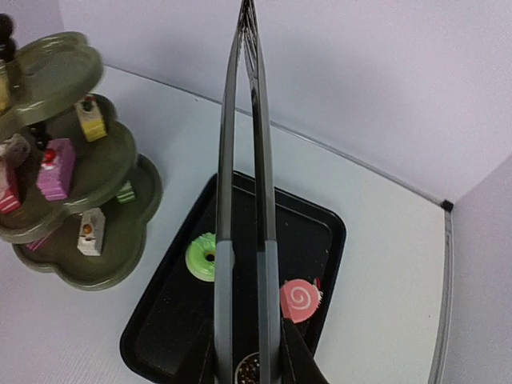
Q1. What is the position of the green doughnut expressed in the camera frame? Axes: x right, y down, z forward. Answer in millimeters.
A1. -67, 91, 361

